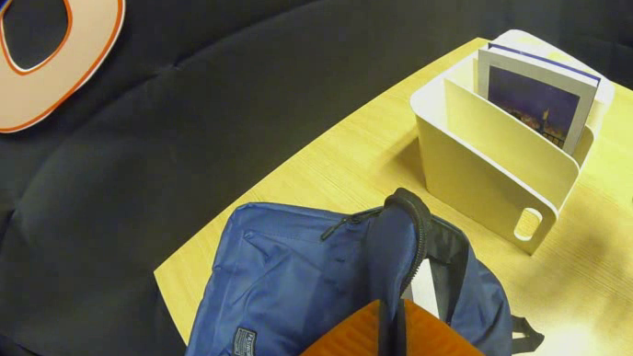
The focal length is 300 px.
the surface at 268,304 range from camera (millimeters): 309
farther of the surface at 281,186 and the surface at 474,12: surface at 474,12
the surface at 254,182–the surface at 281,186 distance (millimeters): 55
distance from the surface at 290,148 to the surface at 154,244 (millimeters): 316
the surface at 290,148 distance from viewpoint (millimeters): 535
